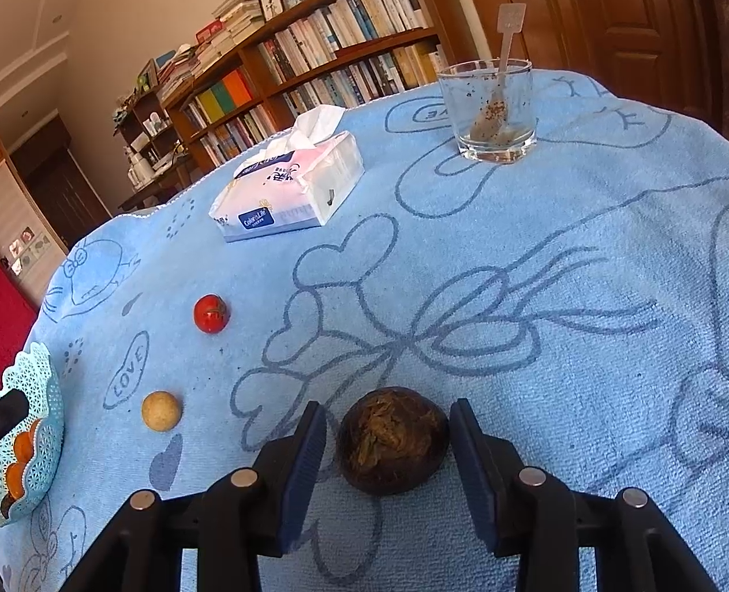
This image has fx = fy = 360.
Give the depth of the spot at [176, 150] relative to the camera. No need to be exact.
204 centimeters
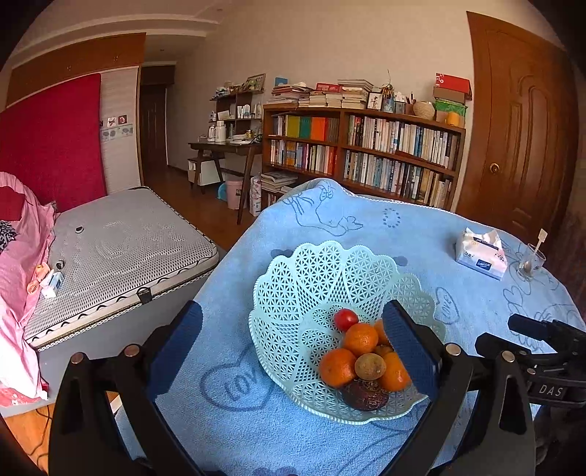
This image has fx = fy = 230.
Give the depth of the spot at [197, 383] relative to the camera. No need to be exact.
15 centimeters
